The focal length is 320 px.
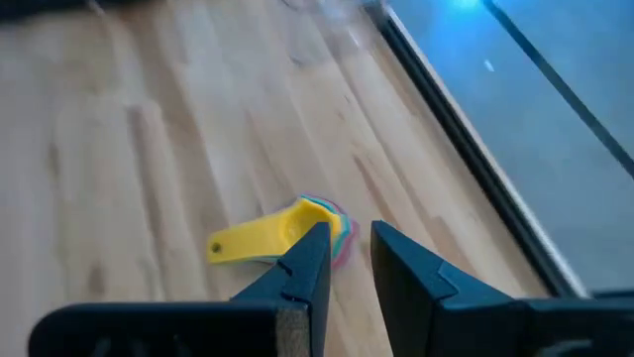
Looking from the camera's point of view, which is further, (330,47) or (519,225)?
(330,47)

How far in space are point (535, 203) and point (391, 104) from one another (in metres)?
1.225

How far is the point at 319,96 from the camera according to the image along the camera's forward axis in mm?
473

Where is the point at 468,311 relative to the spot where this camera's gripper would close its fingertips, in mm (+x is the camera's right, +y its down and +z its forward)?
(13, 3, -56)

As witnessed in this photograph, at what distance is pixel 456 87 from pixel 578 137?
24.19 inches

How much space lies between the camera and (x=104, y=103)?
448mm

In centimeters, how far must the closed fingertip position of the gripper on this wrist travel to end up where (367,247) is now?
28.8

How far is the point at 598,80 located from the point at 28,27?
2.252m

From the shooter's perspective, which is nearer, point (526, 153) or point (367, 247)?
point (367, 247)

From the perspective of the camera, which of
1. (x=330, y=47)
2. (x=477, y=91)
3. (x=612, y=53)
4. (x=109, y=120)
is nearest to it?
(x=109, y=120)

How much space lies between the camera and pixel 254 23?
52.6 cm

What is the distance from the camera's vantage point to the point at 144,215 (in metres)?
0.387

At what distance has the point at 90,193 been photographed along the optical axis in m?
0.394

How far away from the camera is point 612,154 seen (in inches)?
58.98

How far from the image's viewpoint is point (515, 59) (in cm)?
170.8

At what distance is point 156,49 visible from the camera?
0.493 m

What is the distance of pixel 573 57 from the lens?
1731 mm

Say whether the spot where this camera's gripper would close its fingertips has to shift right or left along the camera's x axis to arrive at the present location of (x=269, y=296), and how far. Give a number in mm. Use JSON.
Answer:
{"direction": "left", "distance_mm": 21}

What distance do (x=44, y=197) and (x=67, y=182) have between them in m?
0.030

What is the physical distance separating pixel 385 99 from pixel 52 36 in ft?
1.701

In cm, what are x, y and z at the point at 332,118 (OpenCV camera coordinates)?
(1.3, -8.6, 45.9)

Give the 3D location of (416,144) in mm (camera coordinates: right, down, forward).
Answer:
(130, -49, 449)

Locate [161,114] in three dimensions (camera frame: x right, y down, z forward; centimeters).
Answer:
(-22.4, -9.0, 44.6)

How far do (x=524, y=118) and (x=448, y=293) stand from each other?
5.898ft

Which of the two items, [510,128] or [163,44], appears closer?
[163,44]

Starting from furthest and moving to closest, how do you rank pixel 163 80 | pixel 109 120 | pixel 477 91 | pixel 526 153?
pixel 477 91
pixel 526 153
pixel 163 80
pixel 109 120

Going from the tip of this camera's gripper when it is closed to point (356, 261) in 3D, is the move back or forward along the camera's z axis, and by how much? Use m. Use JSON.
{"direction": "forward", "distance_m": 0.271}
